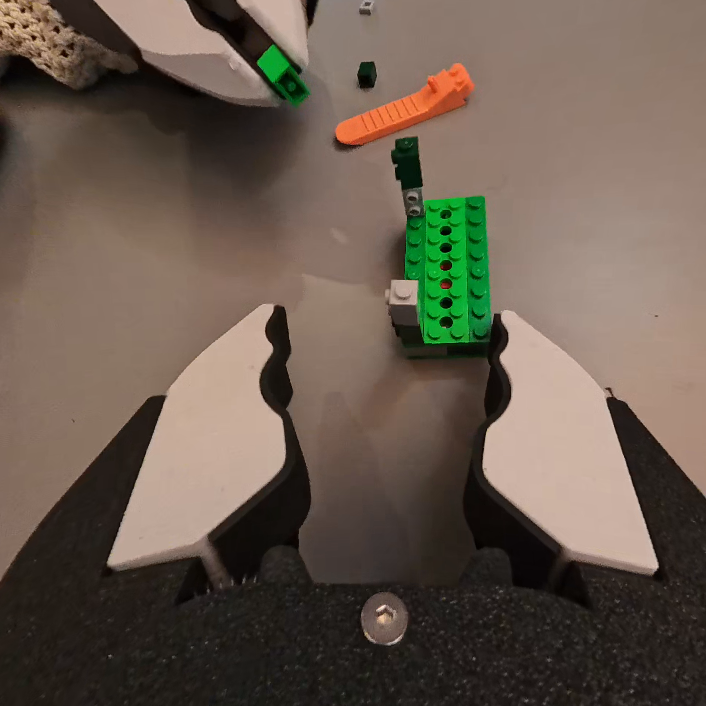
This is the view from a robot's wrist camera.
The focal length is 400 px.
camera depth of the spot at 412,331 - 5 inches
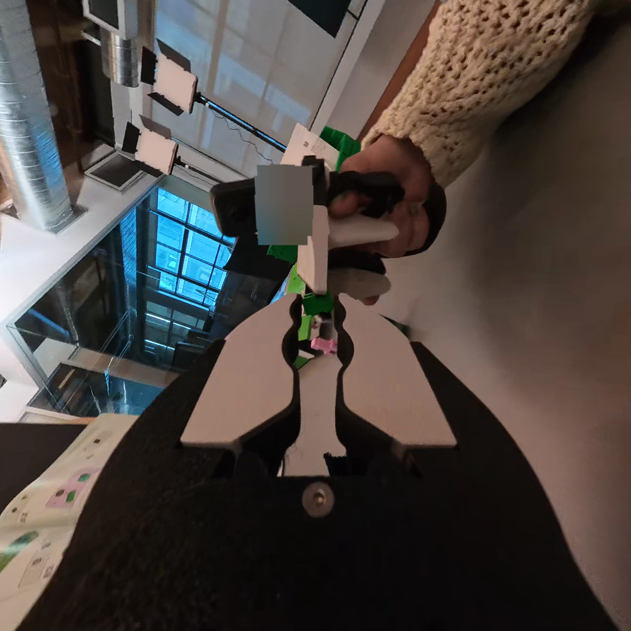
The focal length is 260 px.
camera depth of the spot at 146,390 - 140 inches
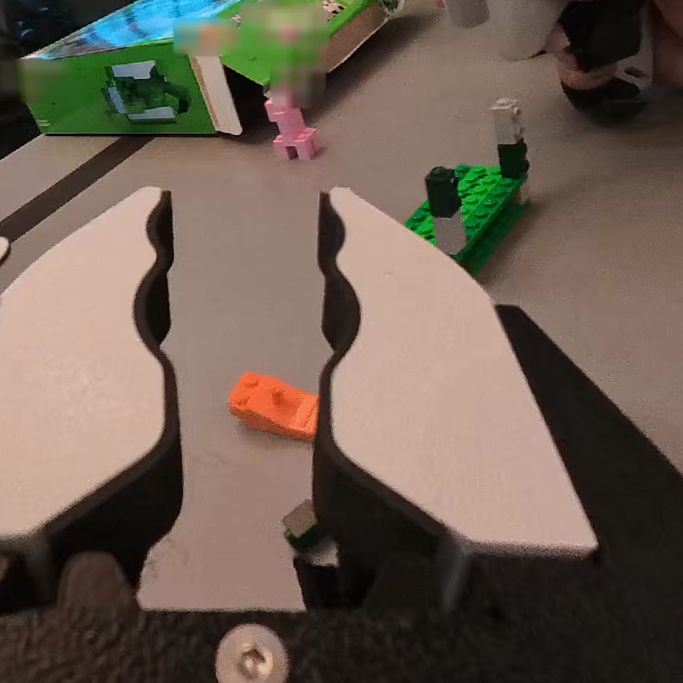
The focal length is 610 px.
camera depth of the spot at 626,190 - 11 inches
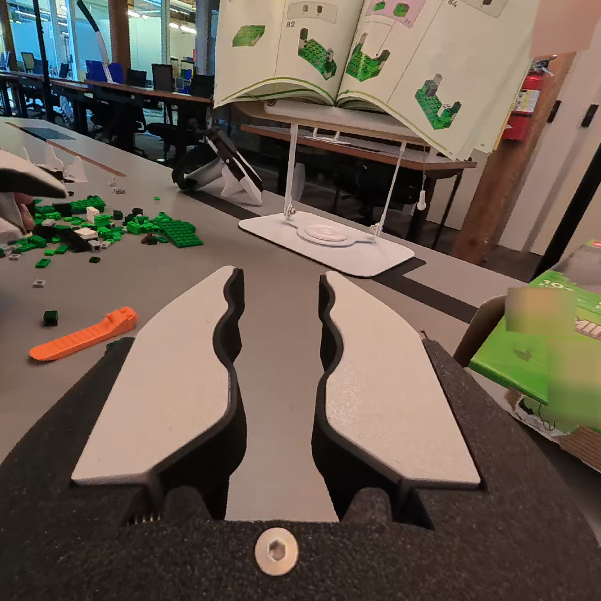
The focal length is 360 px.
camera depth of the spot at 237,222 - 21 inches
